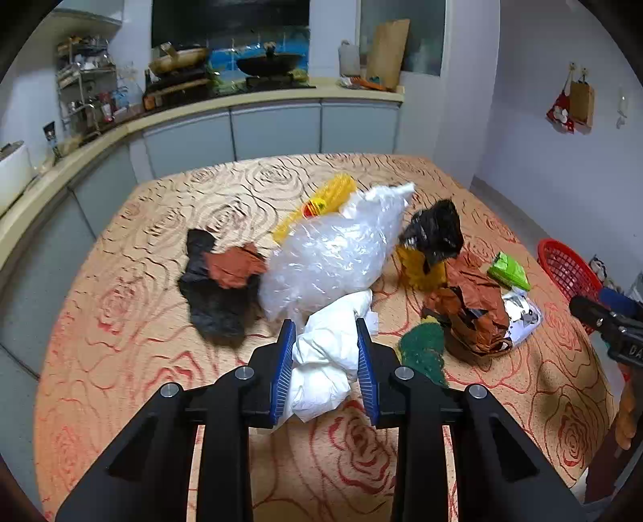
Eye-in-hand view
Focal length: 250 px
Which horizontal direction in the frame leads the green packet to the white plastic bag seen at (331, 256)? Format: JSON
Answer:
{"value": "left"}
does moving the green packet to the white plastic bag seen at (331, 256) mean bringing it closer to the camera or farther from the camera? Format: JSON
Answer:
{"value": "closer"}
